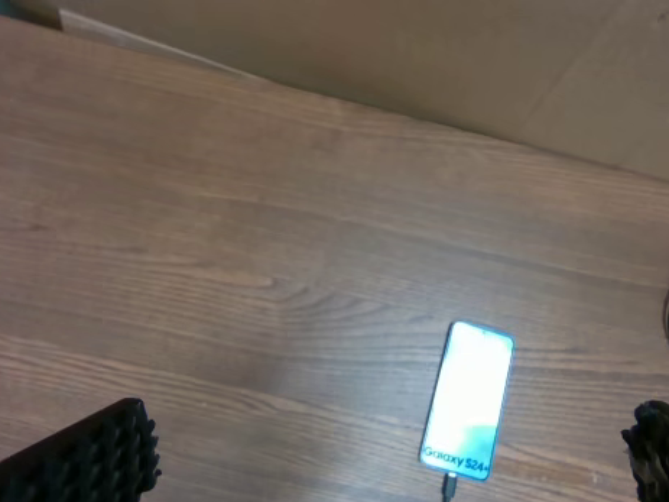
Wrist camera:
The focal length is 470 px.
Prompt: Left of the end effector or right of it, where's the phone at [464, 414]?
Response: right

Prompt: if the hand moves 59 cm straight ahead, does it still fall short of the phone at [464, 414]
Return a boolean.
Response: False

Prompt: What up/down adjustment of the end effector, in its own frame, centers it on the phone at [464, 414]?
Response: Down 29.7 cm

